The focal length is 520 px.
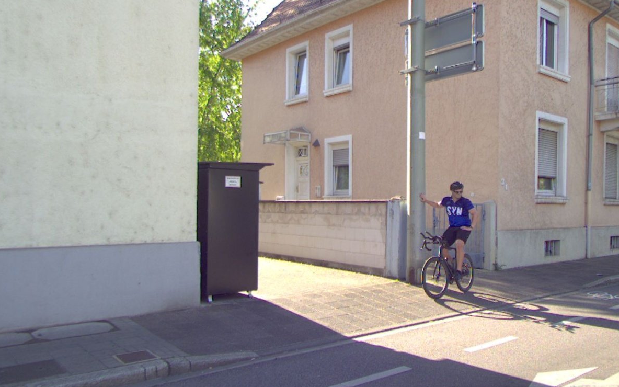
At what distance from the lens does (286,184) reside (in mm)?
18712

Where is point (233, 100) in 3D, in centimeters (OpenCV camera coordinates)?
(-436, -516, 3026)

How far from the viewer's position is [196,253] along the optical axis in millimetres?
7190

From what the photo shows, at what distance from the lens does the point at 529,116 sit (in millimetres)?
12784

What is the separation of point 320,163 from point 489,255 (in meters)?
6.96

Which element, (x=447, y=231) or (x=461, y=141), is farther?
(x=461, y=141)

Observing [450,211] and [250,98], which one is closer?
[450,211]

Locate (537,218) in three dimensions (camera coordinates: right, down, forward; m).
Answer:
(5.82, 0.61, 13.05)

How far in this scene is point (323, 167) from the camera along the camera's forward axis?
17.0 meters

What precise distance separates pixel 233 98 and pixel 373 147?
1688 centimetres

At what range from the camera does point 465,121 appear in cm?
1275

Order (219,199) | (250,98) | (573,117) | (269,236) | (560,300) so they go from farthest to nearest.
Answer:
(250,98), (573,117), (269,236), (560,300), (219,199)

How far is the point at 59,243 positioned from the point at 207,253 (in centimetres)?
196

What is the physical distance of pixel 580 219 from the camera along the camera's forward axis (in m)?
14.5

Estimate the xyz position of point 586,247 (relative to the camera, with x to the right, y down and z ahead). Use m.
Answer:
(7.98, 1.48, 14.65)

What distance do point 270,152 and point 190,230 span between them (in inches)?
490

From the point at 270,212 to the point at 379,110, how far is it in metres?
4.45

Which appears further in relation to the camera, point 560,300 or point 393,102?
point 393,102

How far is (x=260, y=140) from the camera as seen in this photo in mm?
20090

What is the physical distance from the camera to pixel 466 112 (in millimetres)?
12746

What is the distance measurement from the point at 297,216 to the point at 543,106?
693 cm

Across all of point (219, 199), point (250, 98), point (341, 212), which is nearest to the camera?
point (219, 199)

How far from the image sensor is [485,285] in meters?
9.64
